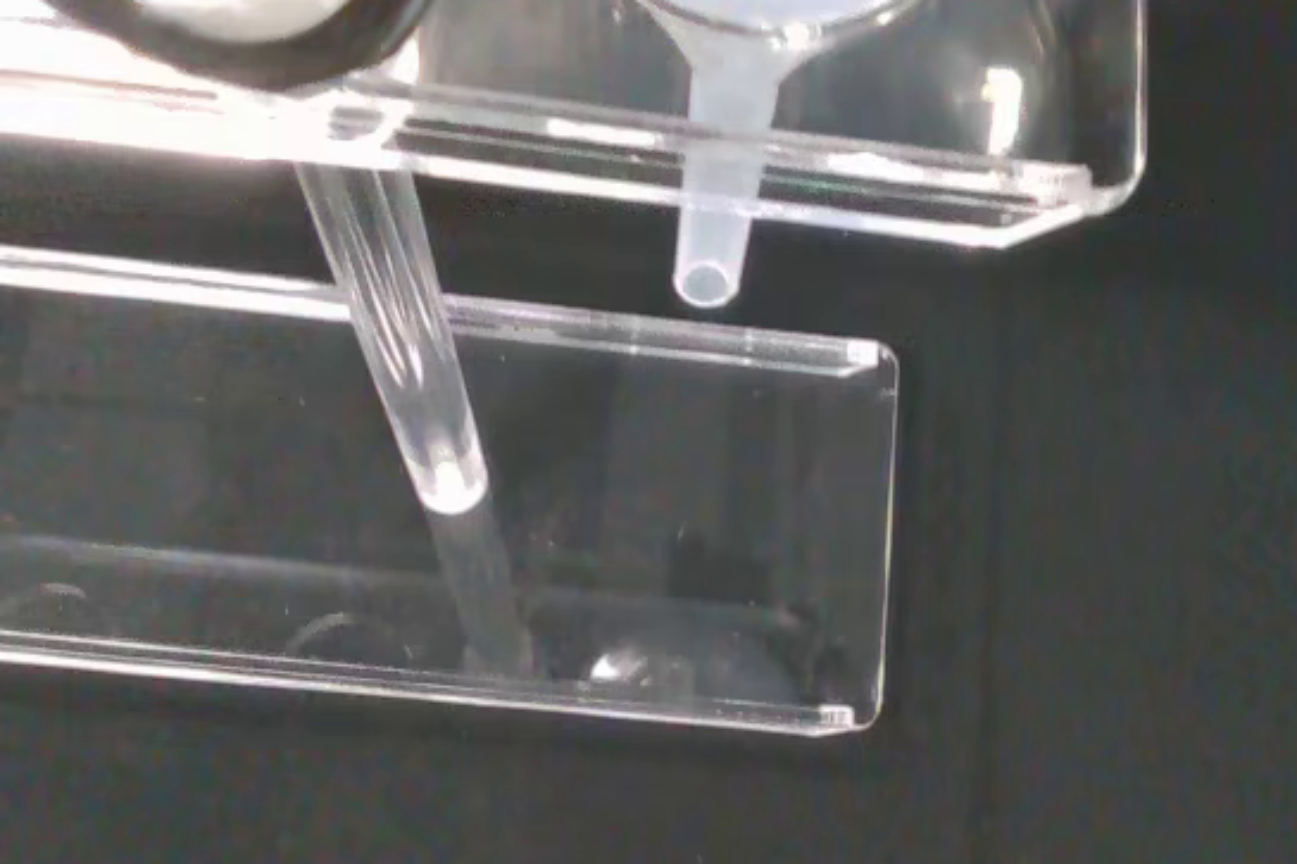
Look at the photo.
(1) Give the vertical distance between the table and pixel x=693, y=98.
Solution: 7.2 inches
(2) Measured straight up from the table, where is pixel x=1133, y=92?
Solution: 7.2 inches
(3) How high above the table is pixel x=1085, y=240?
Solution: 0.0 inches
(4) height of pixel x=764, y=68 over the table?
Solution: 7.2 inches
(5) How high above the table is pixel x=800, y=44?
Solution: 7.3 inches
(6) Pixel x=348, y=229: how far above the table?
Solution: 4.5 inches
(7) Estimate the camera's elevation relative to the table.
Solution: 12.2 inches
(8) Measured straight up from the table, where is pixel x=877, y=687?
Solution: 0.0 inches
